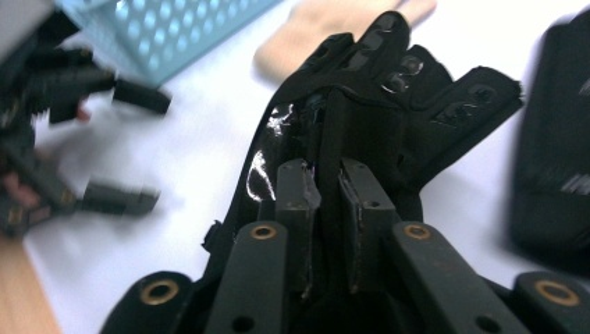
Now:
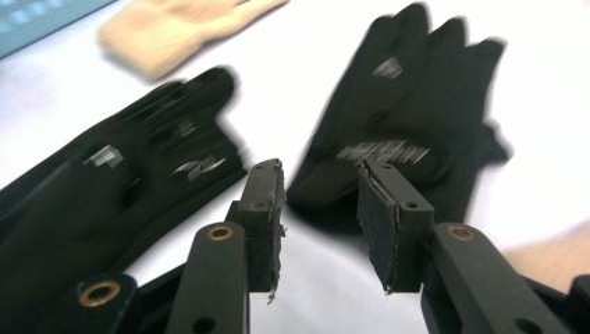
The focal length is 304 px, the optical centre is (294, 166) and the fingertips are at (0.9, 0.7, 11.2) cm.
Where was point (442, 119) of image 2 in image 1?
out of view
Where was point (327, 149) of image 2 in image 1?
[546, 179]
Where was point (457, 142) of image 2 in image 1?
out of view
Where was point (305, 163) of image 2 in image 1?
[518, 196]
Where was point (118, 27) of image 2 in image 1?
[277, 48]
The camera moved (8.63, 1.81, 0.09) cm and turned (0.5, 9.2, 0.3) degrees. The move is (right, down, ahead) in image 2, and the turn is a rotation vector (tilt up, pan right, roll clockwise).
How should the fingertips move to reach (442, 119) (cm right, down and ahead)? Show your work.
Match in image 1: out of view, so can't triangulate
Depth by eye ≈ 17.3 cm
Right of the camera = (x − centre x) × depth ÷ focal length = (442 − 294) × 17.3 ÷ 304 = 8.4 cm
Down from the camera = (y − centre y) × depth ÷ focal length = (119 − 166) × 17.3 ÷ 304 = -2.7 cm
Offset = (right, down, depth) − fingertips = (8.4, -2.7, 17.3) − (0.9, 0.7, 11.2) = (7.5, -3.4, 6.1) cm
Is that point where the fingertips would close? no
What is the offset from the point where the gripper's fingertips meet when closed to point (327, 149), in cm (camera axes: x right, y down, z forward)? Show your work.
Match in image 1: (546, 179)
Lens distortion: small
Without the rotation = (546, 179) rotated by (-0.5, -9.2, -0.3) degrees = (473, 179)
Shift in x = 473 − 327 = 146 px
Pixels from centre = 473 − 294 = 179 px
Depth = (focal length × move right − pixels from centre × move ahead) ÷ shift = (304 × 8.63 − 179 × 0.09) ÷ 146 = (2623.52 − 16.11) ÷ 146 = 2607.41 ÷ 146 = 17.9 cm
Right of the camera = (x − centre x) × depth ÷ focal length = (327 − 294) × 17.9 ÷ 304 = 1.9 cm
Down from the camera = (y − centre y) × depth ÷ focal length = (149 − 166) × 17.9 ÷ 304 = -1.0 cm
Offset = (right, down, depth) − fingertips = (1.9, -1.0, 17.9) − (0.9, 0.7, 11.2) = (1.0, -1.7, 6.7) cm
Is that point where the fingertips would close? no
